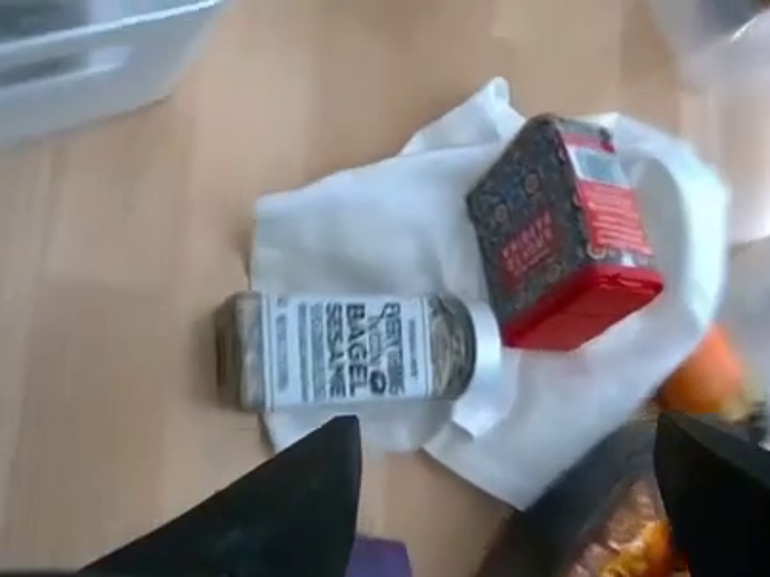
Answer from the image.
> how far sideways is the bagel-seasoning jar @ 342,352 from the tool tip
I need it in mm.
47 mm left
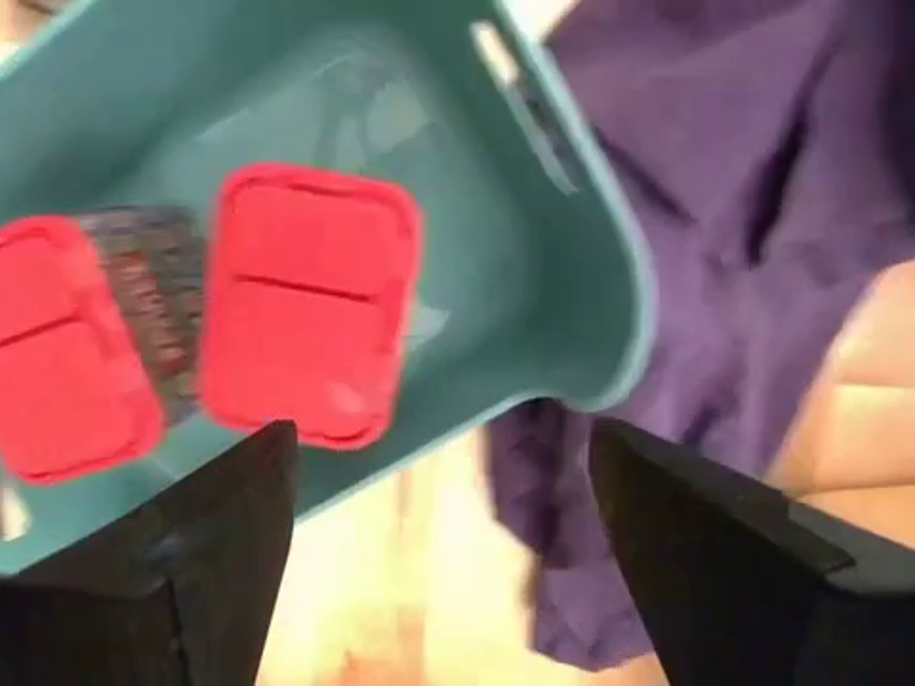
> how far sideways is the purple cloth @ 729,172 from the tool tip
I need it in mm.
77 mm right
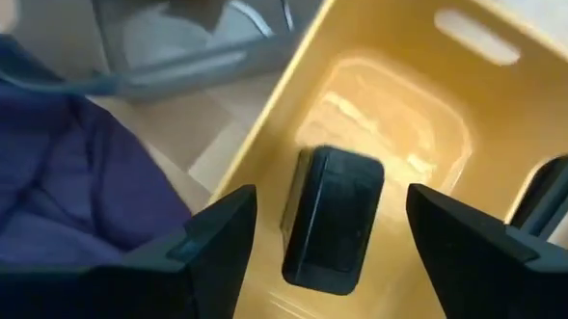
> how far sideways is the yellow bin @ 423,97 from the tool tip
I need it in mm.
69 mm right
